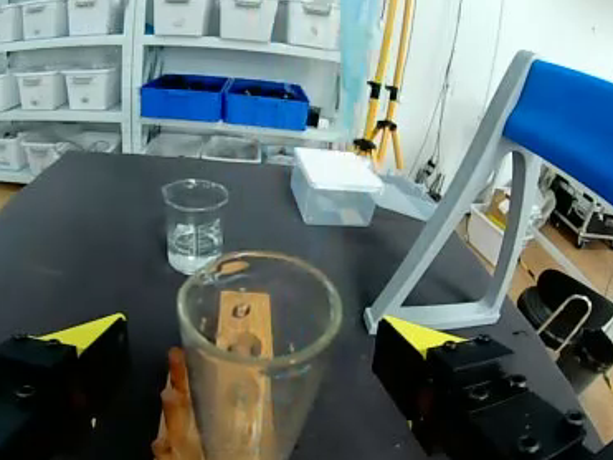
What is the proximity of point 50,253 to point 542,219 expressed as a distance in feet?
10.19

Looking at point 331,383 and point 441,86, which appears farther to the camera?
point 441,86

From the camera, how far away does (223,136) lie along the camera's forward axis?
2019mm

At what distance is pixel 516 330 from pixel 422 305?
0.13 metres

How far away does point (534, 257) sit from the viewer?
2100 mm

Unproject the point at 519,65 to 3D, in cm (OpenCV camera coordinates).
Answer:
(16.9, -11.8, 20.9)

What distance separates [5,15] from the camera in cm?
110.0

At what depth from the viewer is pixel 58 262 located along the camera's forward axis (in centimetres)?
30.7

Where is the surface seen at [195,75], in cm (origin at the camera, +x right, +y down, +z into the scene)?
(-68.2, -97.4, 196.6)

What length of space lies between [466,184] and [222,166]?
454 millimetres

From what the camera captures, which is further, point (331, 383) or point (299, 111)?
point (299, 111)

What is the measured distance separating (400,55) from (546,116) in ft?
6.01

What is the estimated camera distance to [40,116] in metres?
1.45

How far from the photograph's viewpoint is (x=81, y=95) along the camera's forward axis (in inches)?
57.79

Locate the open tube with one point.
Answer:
(256,383)

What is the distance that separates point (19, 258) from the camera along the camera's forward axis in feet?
0.95

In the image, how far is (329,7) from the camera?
1.36 m

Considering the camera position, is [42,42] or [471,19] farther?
[471,19]
